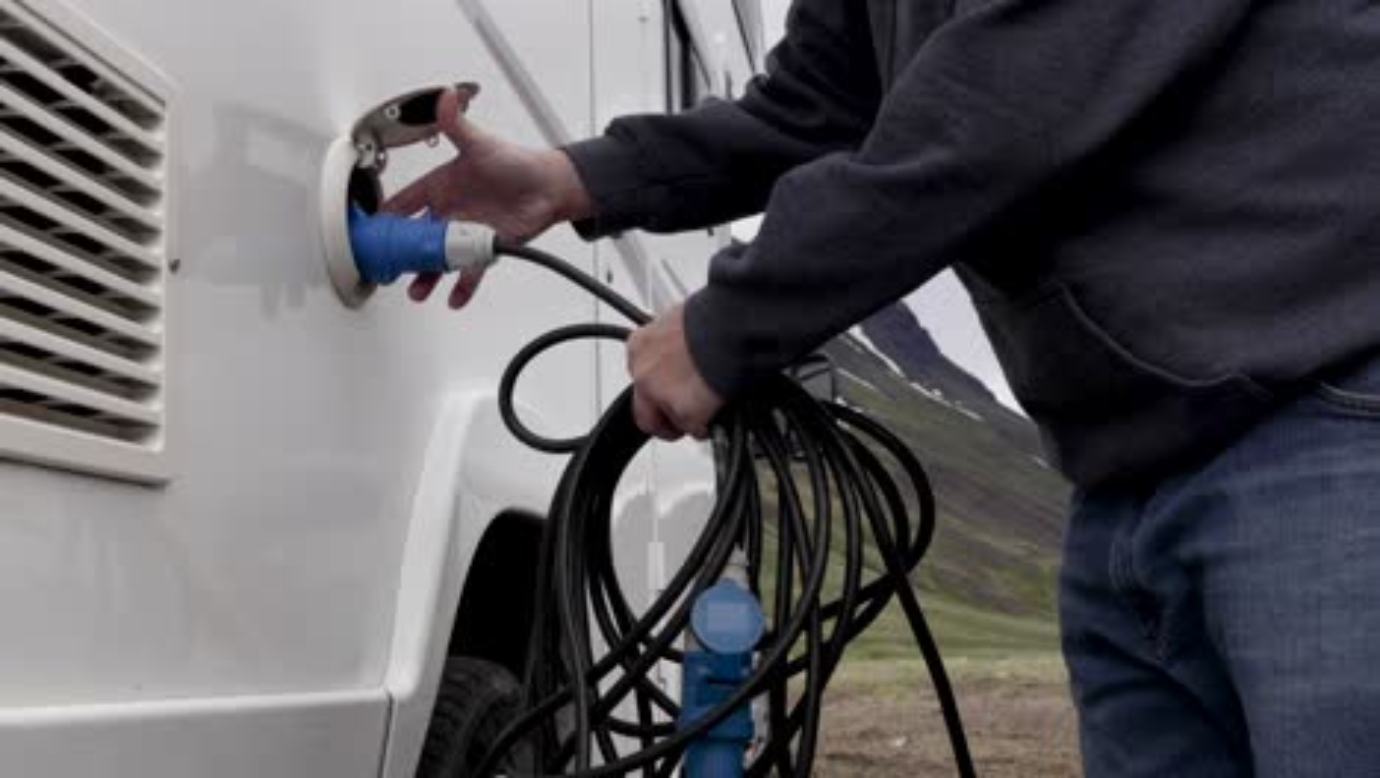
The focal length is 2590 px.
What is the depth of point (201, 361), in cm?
161.7
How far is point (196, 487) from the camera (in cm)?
159.5
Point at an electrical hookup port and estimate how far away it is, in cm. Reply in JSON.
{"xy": [367, 195], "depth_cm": 192.5}
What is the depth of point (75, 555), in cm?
146.8
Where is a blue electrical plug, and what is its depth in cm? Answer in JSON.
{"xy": [414, 246], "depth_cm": 188.0}
